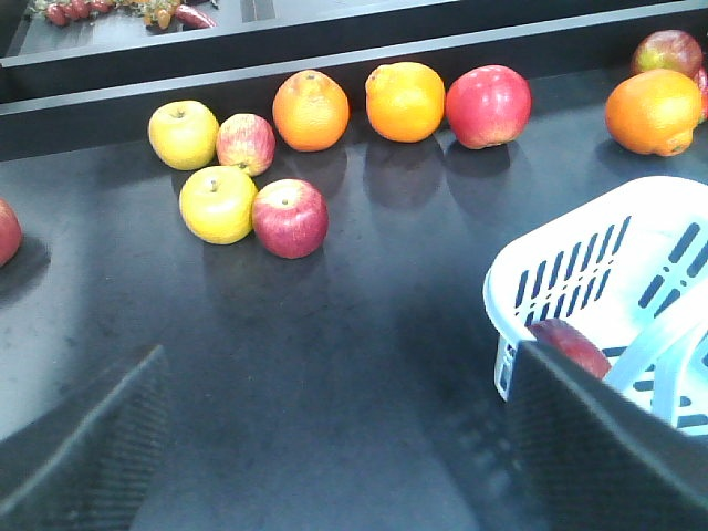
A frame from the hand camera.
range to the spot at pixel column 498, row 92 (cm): 60
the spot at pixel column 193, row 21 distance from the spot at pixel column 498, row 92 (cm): 52
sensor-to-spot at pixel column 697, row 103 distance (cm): 58
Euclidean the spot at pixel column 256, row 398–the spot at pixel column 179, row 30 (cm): 65
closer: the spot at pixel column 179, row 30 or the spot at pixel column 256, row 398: spot at pixel column 256, row 398
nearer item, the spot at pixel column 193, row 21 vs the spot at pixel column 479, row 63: spot at pixel column 479, row 63
